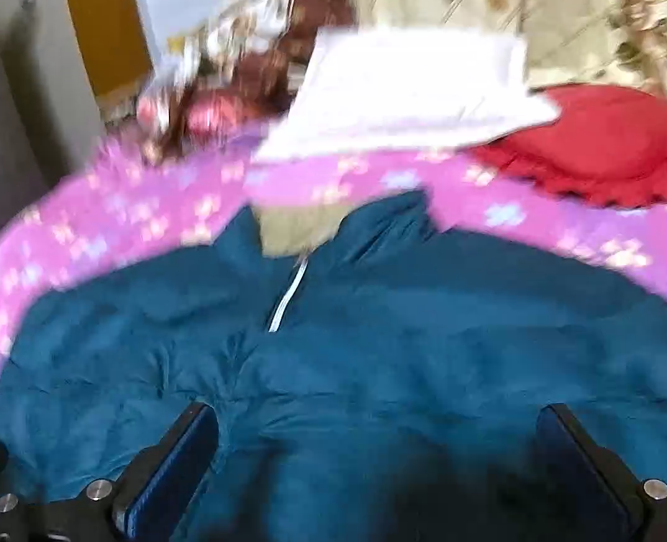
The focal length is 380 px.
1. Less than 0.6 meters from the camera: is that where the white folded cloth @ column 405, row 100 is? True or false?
true
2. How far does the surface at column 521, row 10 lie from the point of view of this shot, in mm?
approx. 566 millimeters
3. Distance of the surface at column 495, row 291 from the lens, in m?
approx. 0.229 meters
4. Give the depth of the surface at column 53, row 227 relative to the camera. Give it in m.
approx. 0.544 meters
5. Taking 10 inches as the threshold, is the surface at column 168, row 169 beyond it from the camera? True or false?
true
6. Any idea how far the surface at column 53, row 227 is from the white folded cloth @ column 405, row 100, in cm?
approx. 61.6 centimeters
